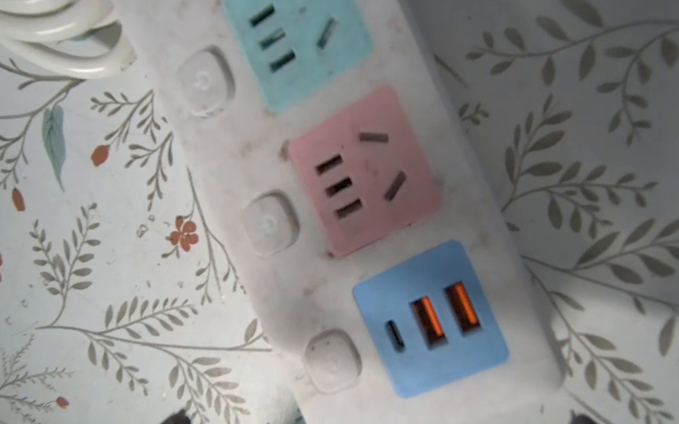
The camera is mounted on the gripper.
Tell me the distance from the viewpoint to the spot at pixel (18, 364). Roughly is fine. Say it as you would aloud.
Twenty centimetres

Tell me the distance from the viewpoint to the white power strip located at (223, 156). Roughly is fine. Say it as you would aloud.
Eleven centimetres

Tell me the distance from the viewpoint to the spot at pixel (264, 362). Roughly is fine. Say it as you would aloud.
Fifteen centimetres

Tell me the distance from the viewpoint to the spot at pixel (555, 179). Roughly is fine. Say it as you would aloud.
Eleven centimetres

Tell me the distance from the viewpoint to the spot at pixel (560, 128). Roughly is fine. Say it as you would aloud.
Eleven centimetres

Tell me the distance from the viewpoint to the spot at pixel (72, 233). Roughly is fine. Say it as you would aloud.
Eighteen centimetres

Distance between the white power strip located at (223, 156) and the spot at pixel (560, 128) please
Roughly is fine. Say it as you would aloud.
Ten centimetres

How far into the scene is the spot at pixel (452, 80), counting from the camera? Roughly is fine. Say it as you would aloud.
Twelve centimetres

